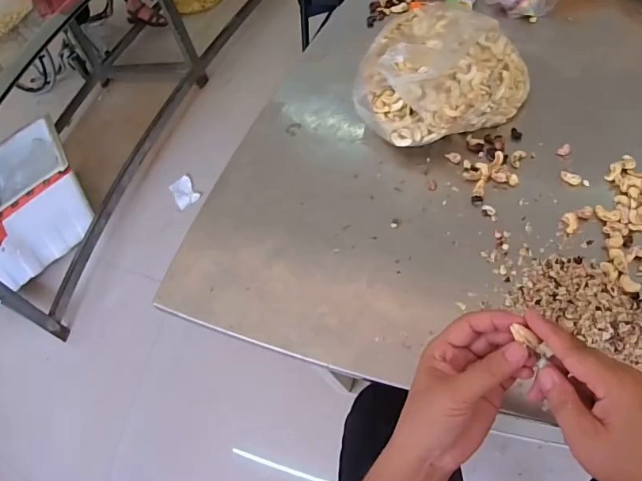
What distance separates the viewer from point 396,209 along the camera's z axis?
0.518 metres

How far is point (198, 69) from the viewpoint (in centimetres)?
171.2

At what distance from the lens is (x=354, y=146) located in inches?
22.94

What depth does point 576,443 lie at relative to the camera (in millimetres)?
263

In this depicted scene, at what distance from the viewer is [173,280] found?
0.545m

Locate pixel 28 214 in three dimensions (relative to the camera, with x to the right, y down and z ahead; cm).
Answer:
(-93.4, -8.2, 132.7)

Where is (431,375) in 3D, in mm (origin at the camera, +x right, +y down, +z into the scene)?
(79, 99, 341)

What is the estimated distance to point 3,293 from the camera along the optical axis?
1.309m

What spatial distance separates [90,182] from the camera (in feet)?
5.407

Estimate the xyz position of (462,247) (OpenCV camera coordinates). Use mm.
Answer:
(141, 7, 473)

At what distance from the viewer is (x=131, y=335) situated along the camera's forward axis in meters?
1.272

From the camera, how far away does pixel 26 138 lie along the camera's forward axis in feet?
4.578

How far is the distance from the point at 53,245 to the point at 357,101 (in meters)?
1.315
